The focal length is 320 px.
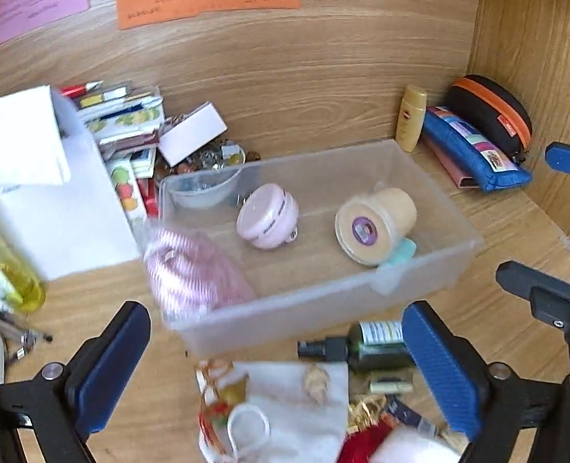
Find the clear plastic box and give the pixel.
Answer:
(457, 237)

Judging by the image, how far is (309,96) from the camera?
1.301ft

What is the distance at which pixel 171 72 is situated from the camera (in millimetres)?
313

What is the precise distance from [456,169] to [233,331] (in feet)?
1.226

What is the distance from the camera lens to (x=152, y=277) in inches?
7.17

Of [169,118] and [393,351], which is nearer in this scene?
[393,351]

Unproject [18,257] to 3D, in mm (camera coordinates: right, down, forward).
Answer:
(-284, 32, 249)

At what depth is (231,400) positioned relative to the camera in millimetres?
172

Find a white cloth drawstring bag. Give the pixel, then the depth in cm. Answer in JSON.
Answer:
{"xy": [292, 429], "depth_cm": 16.5}

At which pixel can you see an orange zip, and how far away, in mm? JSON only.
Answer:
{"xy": [487, 96], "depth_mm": 359}

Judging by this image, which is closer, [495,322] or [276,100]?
[495,322]

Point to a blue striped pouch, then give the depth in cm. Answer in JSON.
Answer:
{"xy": [473, 151], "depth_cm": 36.1}

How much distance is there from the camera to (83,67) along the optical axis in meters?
0.265

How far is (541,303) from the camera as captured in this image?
97 millimetres

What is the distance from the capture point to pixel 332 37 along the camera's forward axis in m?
0.346

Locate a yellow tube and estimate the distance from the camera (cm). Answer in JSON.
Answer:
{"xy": [410, 117], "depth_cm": 42.1}

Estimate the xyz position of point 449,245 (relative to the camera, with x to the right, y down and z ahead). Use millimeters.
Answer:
(156, 15, 271)

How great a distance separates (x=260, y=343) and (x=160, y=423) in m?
0.108

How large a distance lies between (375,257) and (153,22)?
33.5 cm

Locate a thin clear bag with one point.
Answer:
(194, 274)

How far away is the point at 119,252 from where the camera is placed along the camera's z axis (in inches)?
11.93

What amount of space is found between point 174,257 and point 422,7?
45.5 centimetres

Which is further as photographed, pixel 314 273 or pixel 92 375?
pixel 314 273
